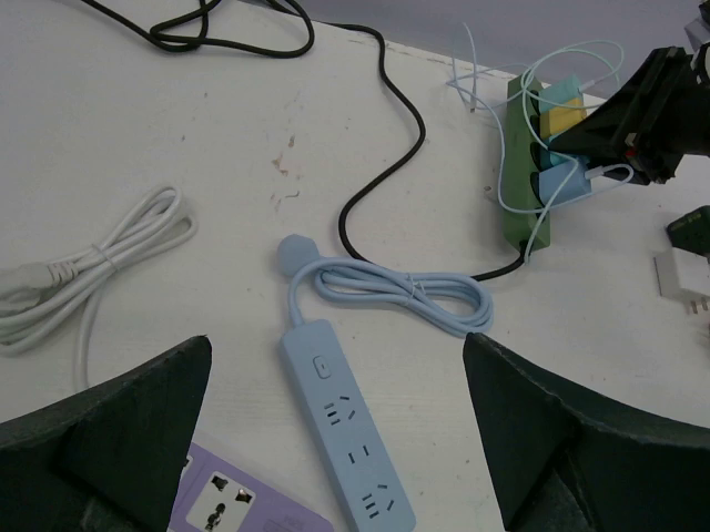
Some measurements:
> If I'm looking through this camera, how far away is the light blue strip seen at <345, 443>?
Roughly 0.321 metres
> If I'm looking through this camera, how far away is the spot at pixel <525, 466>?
Roughly 0.098 metres
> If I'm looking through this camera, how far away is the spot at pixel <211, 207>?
Roughly 0.400 metres
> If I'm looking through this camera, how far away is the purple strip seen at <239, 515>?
Roughly 0.283 metres
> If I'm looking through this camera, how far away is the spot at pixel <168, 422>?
Roughly 0.113 metres
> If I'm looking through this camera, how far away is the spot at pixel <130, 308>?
Roughly 0.345 metres
